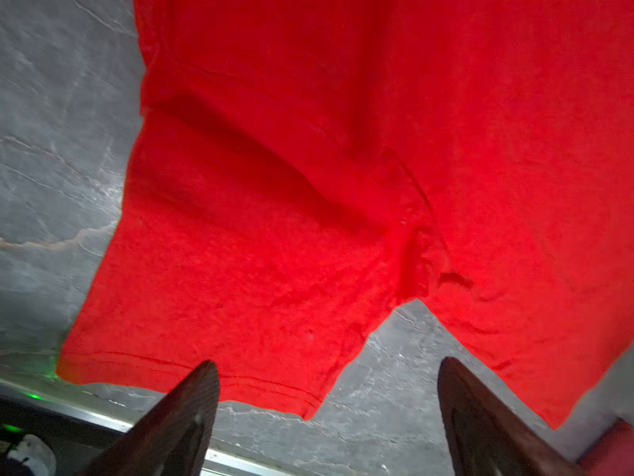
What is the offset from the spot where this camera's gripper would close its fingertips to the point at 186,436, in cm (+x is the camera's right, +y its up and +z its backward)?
(-4.3, -0.8, 1.1)

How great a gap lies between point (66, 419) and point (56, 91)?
0.574 ft

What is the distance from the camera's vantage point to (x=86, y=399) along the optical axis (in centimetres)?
17.1

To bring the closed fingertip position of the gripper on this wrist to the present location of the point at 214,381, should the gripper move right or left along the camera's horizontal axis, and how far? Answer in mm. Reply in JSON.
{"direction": "left", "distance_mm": 39}

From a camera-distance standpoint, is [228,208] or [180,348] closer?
[228,208]

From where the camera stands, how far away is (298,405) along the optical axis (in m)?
0.215

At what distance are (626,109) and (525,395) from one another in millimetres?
289

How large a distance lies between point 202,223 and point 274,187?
0.043 metres

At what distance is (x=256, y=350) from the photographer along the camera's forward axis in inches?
7.41

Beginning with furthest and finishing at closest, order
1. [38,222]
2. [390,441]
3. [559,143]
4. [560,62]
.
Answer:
[390,441] > [559,143] > [560,62] > [38,222]

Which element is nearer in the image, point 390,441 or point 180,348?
point 180,348

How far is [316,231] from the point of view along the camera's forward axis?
0.545ft

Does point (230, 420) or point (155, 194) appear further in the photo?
point (230, 420)

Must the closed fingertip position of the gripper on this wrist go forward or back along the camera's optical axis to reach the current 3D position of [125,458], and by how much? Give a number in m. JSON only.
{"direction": "back", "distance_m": 0.035}

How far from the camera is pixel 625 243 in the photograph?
0.254 metres

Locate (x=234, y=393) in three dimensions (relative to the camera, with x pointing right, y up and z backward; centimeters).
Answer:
(-5.8, -10.3, -19.6)

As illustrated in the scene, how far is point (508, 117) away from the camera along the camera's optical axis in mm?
170

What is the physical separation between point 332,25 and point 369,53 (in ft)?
0.075

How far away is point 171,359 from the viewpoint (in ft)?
0.573

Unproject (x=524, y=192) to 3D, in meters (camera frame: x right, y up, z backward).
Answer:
(0.160, 0.033, -0.196)

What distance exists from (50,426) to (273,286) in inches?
5.96

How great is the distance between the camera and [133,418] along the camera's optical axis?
0.602ft

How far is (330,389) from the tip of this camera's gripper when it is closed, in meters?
0.140

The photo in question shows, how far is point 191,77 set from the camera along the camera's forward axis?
0.125 metres

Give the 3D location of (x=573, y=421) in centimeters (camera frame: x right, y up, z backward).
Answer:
(36.6, -24.4, -36.9)

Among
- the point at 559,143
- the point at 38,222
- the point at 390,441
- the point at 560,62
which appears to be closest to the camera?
the point at 38,222

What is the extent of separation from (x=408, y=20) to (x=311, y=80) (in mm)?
60
